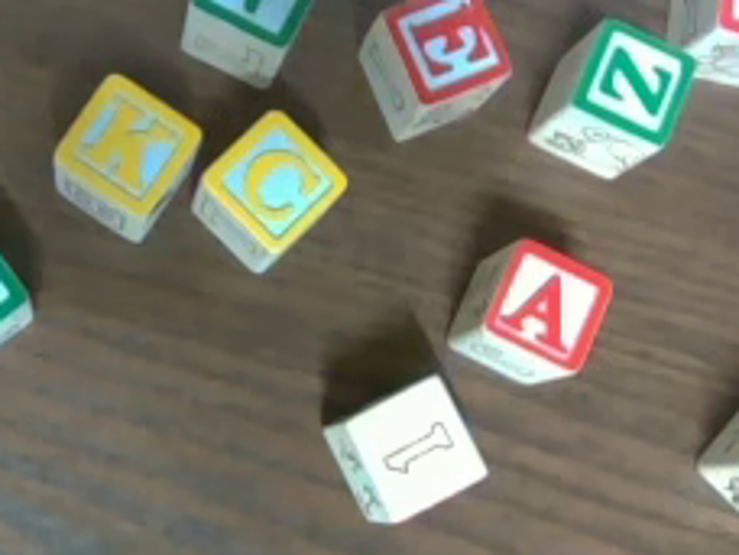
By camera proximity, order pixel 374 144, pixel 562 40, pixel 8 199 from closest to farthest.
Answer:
pixel 8 199
pixel 374 144
pixel 562 40

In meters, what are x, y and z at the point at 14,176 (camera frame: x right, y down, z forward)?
(-0.104, -0.030, 0.299)

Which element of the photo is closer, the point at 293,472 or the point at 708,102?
the point at 293,472

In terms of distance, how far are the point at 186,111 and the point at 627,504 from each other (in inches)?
6.90

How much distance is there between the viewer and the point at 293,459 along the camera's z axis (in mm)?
304

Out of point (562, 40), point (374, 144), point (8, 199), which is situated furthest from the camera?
point (562, 40)

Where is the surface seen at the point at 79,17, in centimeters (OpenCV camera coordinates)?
(-8.8, -7.8, 31.4)

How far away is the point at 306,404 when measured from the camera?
1.011ft

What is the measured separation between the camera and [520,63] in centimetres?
34.8

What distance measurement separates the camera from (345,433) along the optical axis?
11.18 inches

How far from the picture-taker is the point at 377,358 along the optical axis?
1.040 feet

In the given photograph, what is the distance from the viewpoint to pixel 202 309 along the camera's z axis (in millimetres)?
306

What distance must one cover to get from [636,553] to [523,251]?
98mm

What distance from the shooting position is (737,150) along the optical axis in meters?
0.361

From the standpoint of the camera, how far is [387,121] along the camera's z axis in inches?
12.98

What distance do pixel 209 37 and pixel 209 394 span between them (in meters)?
0.102

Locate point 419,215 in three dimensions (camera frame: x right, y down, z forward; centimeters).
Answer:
(1.3, -1.8, 32.9)

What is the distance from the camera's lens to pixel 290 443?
1.000 feet

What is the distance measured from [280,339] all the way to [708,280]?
0.440ft

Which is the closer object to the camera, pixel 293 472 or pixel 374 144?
pixel 293 472

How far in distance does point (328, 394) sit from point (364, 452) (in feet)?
0.115

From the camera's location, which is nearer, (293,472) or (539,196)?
(293,472)

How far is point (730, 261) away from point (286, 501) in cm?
15.7
